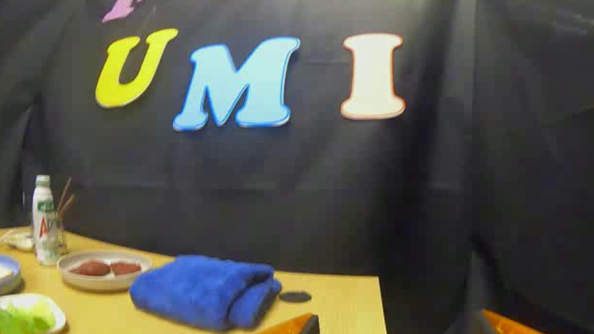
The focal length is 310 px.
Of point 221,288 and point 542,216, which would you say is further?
point 542,216

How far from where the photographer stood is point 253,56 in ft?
2.95

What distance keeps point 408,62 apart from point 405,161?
33.2 cm

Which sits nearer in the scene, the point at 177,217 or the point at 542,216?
the point at 542,216

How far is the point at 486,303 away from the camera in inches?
22.20

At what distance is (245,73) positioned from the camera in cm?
88.8

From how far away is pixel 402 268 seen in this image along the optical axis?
0.69m

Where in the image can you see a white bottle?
(45, 212)

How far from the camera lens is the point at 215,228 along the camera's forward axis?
796 mm

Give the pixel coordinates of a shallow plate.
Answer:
(104, 270)

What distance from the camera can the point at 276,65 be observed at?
87.4cm

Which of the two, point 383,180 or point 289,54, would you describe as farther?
point 289,54

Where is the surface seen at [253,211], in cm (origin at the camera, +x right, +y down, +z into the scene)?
(-11.4, 12.4, 78.5)

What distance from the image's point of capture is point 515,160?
53.6 cm

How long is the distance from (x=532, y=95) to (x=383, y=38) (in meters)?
0.49

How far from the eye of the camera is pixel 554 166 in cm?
41.5

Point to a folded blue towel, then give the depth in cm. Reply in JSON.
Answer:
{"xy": [205, 291], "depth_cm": 36.8}

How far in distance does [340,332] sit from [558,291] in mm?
379

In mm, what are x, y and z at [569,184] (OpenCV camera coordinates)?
(435, 24, 371)

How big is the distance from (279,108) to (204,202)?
1.119ft

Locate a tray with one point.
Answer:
[46,306]
